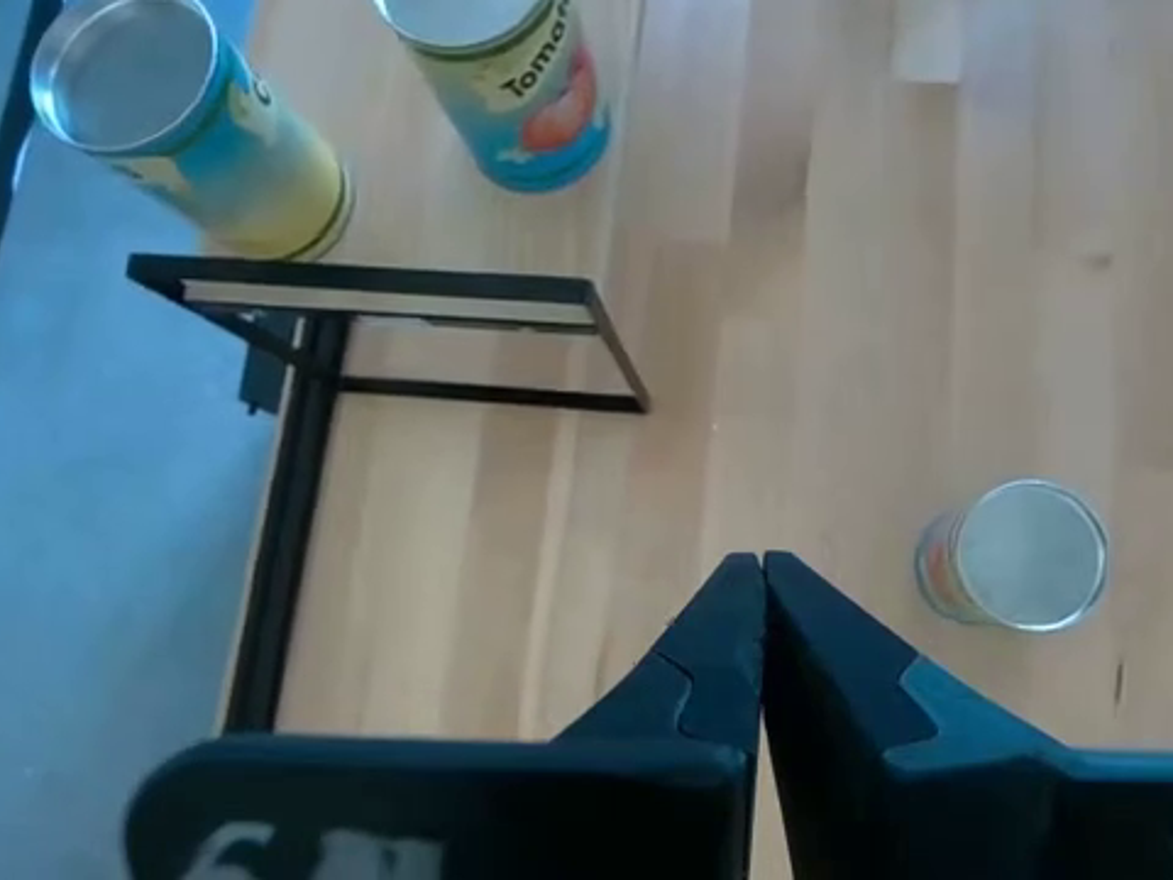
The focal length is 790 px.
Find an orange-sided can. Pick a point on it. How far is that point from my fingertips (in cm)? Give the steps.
Where the fingertips would meet: at (754, 587), depth ~ 11.0 cm
Orange-sided can: at (1017, 551), depth ~ 36.0 cm
Forward = object depth - fingertip depth = 36.0 - 11.0 = 25.0 cm
Right of the fingertips ~ 14.4 cm
Down from the fingertips ~ 2.8 cm
Straight-line distance = sqrt(forward**2 + right**2 + down**2) = sqrt(25.0**2 + 14.4**2 + 2.8**2) = 29.0 cm
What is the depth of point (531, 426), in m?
0.493
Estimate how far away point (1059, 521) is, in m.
0.362
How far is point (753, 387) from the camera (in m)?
0.485
